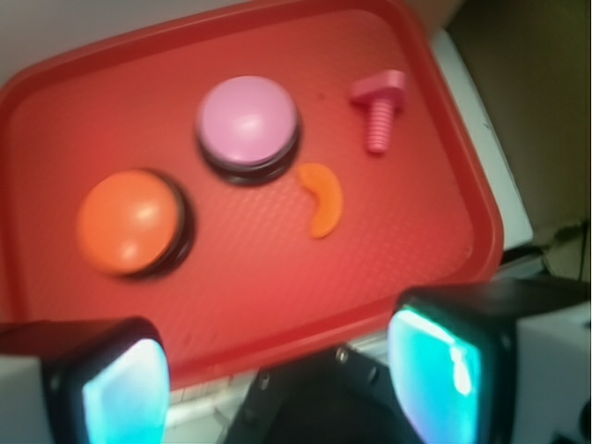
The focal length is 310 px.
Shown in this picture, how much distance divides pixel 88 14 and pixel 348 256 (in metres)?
0.316

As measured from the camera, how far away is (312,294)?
0.245 m

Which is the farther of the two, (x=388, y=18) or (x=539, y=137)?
(x=388, y=18)

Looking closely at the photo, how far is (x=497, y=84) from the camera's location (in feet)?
0.844

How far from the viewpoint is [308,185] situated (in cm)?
25.4

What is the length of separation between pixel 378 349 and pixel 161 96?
11.15 inches

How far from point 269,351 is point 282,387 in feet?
0.087

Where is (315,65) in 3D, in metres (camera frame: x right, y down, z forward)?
(0.032, -0.149, 0.277)

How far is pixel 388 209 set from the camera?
258mm

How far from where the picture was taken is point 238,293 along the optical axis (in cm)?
24.4

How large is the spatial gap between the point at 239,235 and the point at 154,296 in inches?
3.28

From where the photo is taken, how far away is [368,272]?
9.82 inches

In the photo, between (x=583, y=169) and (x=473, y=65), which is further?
(x=473, y=65)

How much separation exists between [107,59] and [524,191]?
399mm

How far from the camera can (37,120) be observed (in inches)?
10.23

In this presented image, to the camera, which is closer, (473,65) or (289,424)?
(289,424)

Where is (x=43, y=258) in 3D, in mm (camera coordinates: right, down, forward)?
(-199, 27, 242)

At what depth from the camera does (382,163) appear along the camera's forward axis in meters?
0.264

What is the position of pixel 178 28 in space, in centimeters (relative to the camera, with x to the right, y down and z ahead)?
(-9.3, -18.0, 26.6)

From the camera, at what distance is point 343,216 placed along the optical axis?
0.256m

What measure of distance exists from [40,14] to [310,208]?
0.296 m
